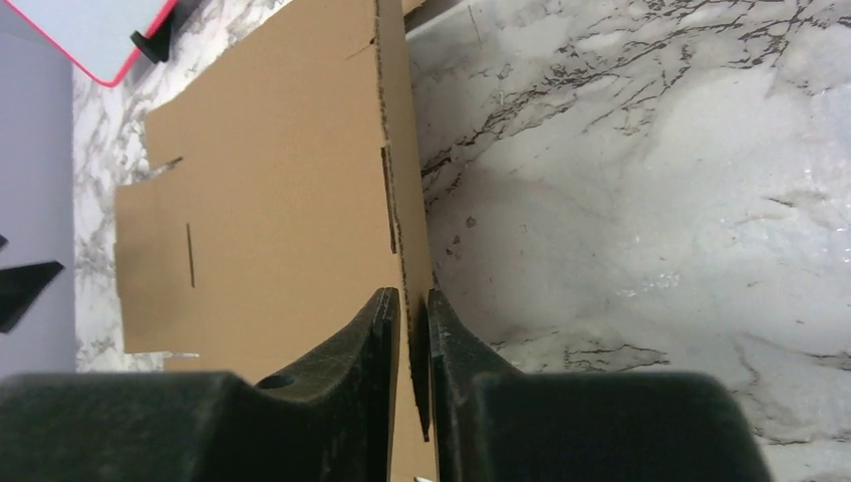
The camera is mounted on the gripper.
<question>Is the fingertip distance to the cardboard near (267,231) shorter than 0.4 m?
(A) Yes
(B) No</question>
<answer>(A)</answer>
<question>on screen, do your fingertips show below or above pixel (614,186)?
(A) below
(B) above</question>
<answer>(A)</answer>
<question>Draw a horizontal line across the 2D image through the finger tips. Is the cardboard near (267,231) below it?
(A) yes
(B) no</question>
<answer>(B)</answer>
